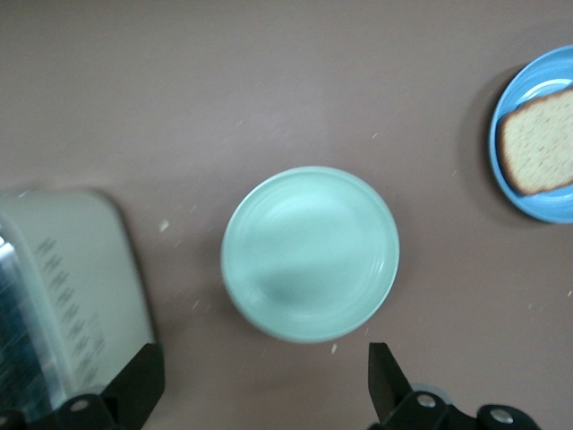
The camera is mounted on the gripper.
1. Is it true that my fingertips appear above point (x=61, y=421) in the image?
Yes.
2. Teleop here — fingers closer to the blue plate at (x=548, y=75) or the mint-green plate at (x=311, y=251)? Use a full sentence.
Weighing the blue plate at (x=548, y=75) against the mint-green plate at (x=311, y=251), the one closer to the hand is the mint-green plate.
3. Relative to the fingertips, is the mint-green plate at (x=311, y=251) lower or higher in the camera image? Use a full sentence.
In the camera image, the mint-green plate at (x=311, y=251) appears higher than the fingertips.
